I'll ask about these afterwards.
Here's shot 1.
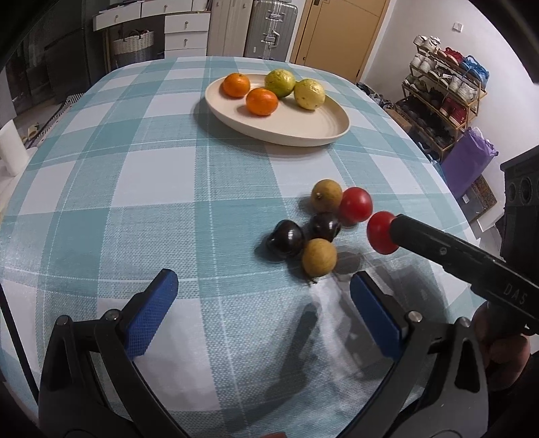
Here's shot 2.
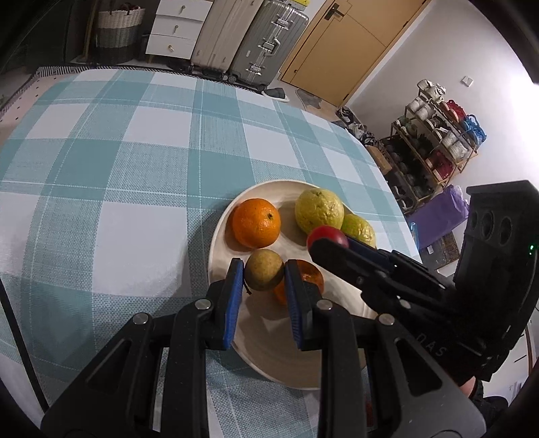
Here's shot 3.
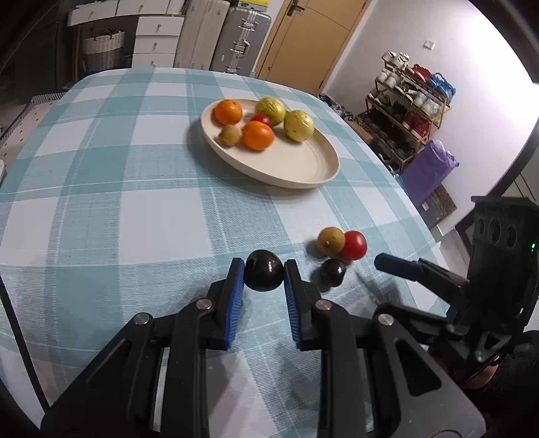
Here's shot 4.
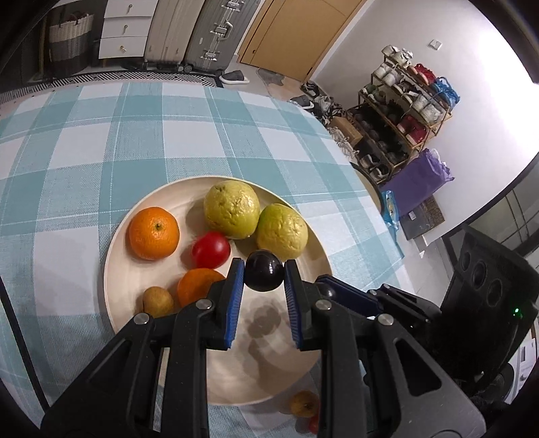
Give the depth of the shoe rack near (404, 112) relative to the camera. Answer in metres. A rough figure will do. 1.21 metres.
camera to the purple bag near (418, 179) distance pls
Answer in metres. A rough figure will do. 1.13 metres.
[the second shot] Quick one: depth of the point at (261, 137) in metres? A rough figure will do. 0.29 metres.
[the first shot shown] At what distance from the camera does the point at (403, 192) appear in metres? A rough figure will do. 0.23 metres.
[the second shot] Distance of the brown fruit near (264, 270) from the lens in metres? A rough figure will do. 0.12 metres.
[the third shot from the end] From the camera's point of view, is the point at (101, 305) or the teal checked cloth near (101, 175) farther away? The teal checked cloth near (101, 175).
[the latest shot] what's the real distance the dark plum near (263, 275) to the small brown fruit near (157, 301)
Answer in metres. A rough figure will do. 0.08 metres.
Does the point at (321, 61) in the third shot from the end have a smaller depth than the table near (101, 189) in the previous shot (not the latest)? No.
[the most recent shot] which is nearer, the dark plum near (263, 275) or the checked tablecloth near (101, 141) The dark plum.
